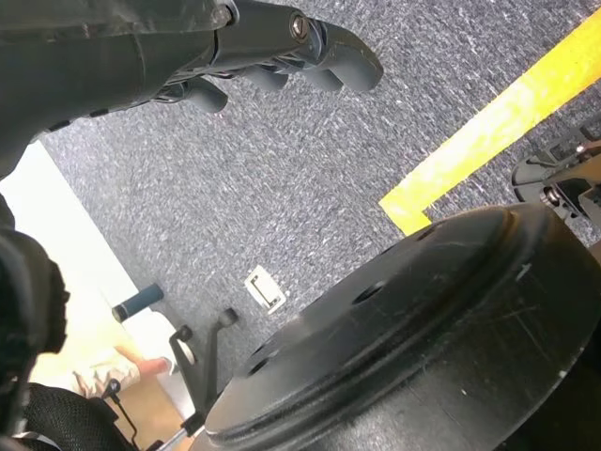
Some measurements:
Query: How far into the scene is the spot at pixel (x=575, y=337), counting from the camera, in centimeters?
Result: roughly 6.9 centimeters
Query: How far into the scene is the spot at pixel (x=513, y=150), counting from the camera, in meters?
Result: roughly 0.405 meters
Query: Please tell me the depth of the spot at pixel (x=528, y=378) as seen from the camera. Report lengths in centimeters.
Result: roughly 6.6 centimeters
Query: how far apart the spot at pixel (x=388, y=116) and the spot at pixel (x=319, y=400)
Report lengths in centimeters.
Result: roughly 41.2 centimeters
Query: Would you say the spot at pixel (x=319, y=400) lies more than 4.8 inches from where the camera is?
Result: no
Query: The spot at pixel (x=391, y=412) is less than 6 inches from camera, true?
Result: yes
